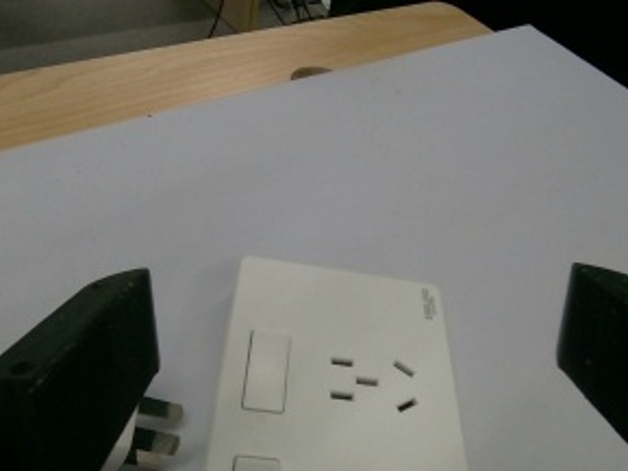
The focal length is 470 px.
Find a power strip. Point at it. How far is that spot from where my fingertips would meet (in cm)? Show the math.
Where the fingertips would meet: at (349, 292), depth ≈ 11.4 cm
Power strip: at (335, 441), depth ≈ 15.1 cm
Forward = object depth - fingertip depth = 15.1 - 11.4 = 3.7 cm
Right of the fingertips ≈ -0.1 cm
Down from the fingertips ≈ 5.1 cm
Straight-line distance = sqrt(forward^2 + right^2 + down^2) = sqrt(3.7^2 + (-0.1)^2 + 5.1^2) = 6.3 cm
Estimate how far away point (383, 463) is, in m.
0.150
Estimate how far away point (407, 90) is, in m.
0.342
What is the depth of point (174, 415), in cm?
16.2
